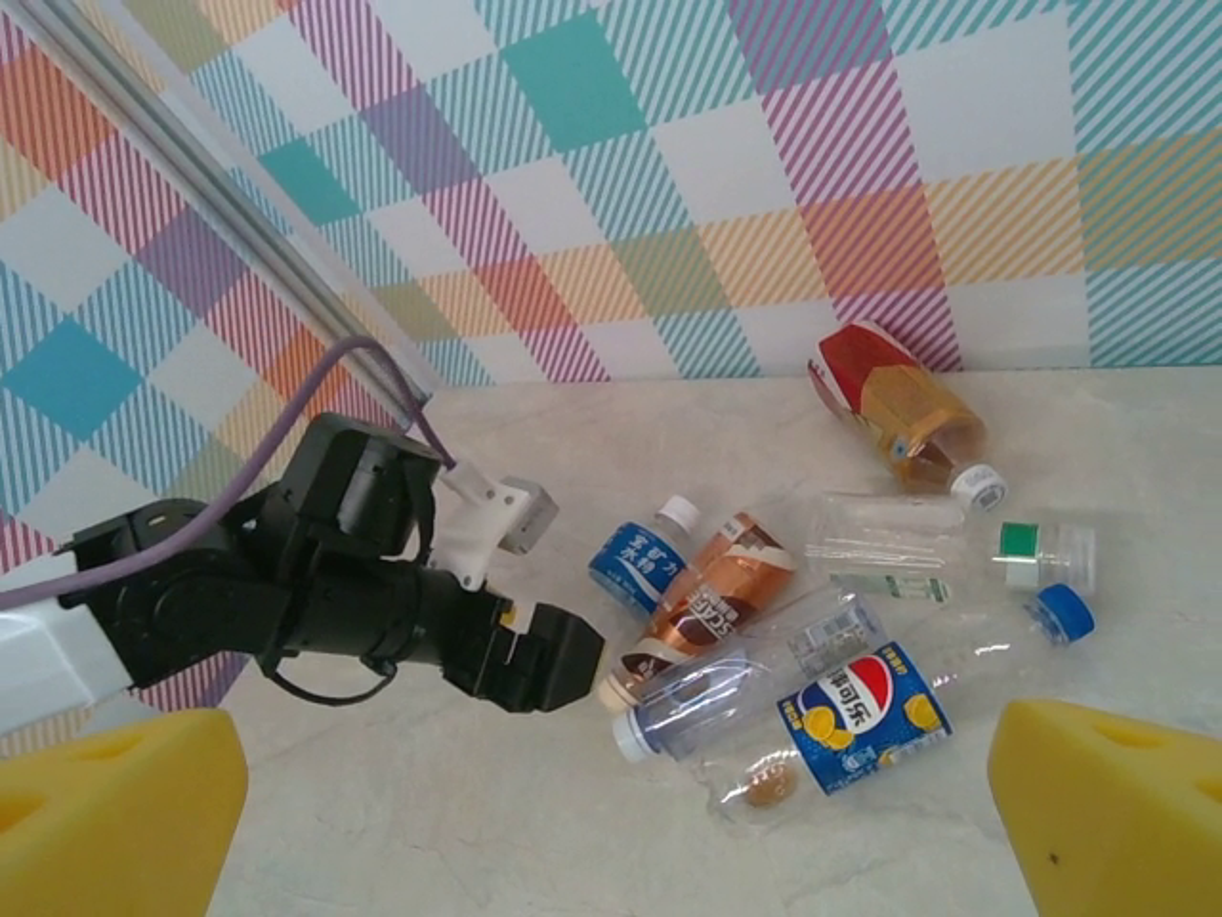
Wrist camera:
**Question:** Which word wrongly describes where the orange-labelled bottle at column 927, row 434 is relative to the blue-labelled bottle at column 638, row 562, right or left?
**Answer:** left

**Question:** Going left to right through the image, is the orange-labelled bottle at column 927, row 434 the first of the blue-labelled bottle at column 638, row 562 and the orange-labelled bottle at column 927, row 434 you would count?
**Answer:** no

